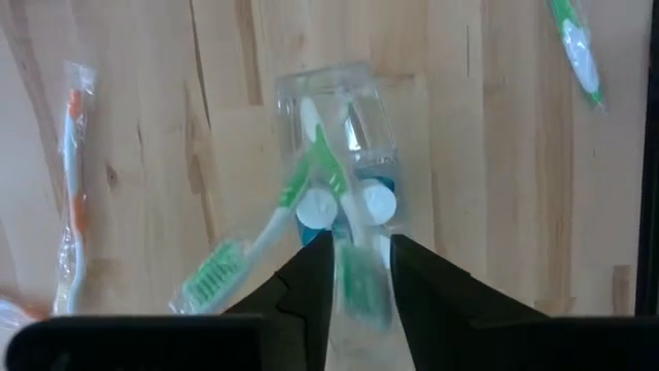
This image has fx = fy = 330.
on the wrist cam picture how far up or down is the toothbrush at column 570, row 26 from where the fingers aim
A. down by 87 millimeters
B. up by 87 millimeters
B. up by 87 millimeters

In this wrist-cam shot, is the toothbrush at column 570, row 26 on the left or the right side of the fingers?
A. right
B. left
A. right

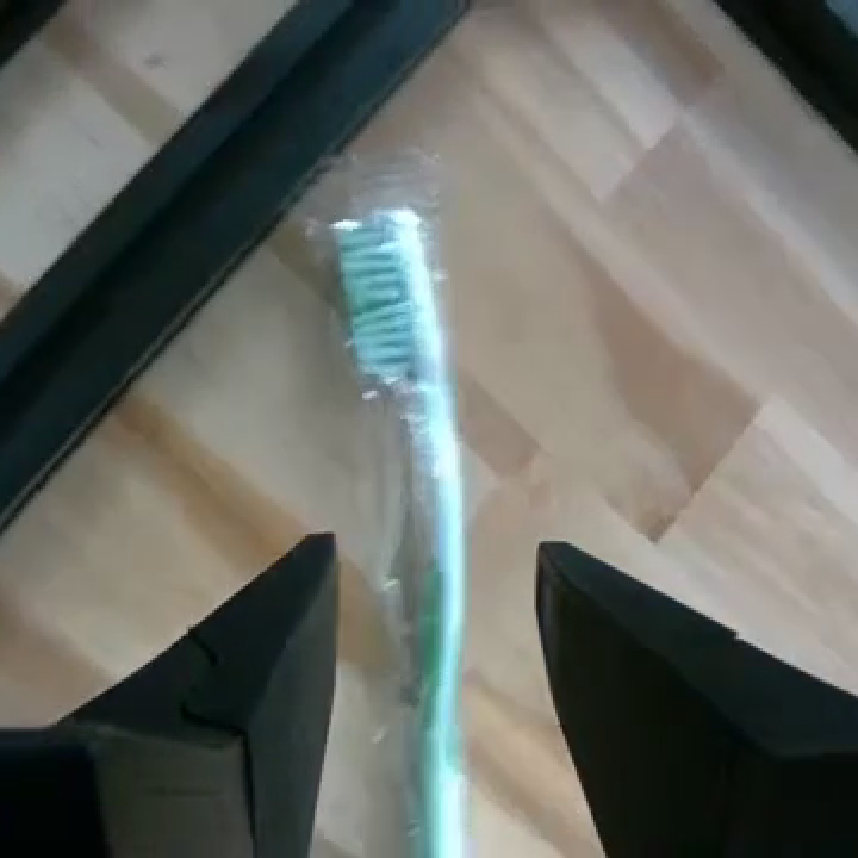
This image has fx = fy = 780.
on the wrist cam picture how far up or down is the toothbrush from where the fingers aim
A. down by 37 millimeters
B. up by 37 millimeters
B. up by 37 millimeters

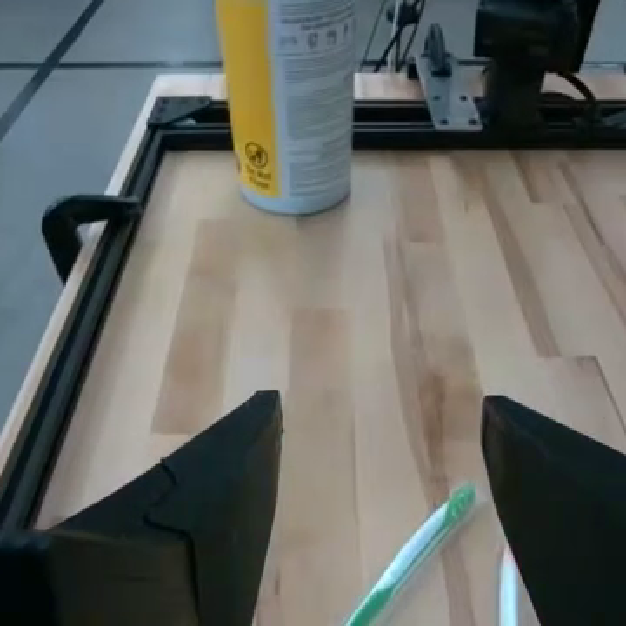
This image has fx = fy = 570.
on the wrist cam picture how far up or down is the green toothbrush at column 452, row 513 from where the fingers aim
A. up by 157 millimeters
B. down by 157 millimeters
B. down by 157 millimeters

